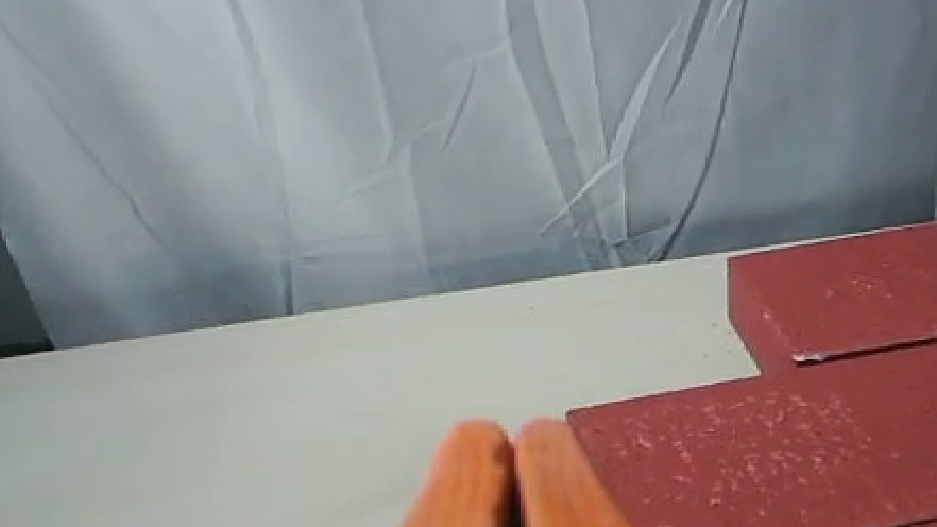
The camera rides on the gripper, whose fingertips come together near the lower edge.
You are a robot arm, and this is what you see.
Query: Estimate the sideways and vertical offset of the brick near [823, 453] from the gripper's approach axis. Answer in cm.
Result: Shift 15.6cm right and 21.1cm down.
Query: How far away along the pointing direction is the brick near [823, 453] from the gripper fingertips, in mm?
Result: Roughly 339mm.
